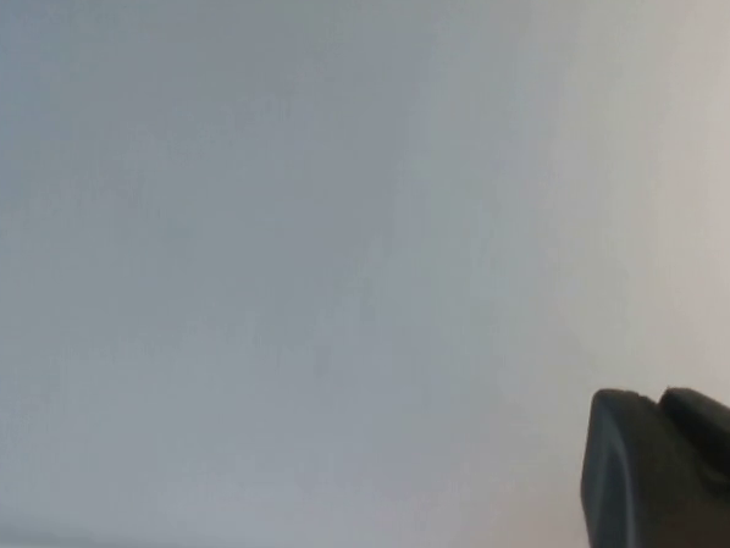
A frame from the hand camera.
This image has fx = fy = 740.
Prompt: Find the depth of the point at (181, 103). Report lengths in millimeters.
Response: 704 mm

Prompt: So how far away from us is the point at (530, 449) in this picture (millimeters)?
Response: 825 mm

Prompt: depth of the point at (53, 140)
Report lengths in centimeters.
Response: 69.6 cm

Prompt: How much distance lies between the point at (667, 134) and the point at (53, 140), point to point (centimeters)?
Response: 60.7 cm

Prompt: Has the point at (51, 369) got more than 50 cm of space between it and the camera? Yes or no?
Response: yes

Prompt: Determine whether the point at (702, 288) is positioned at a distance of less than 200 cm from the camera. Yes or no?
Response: yes

